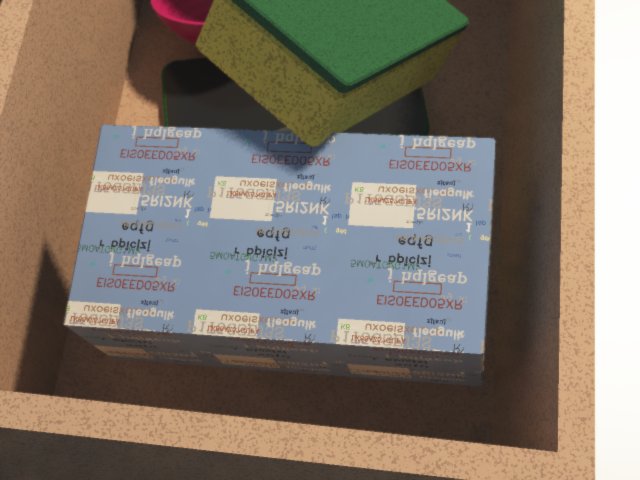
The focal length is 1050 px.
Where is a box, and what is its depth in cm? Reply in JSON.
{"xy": [288, 252], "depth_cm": 44.3}
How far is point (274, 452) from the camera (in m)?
0.377
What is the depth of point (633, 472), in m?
0.545
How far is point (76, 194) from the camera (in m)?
0.562
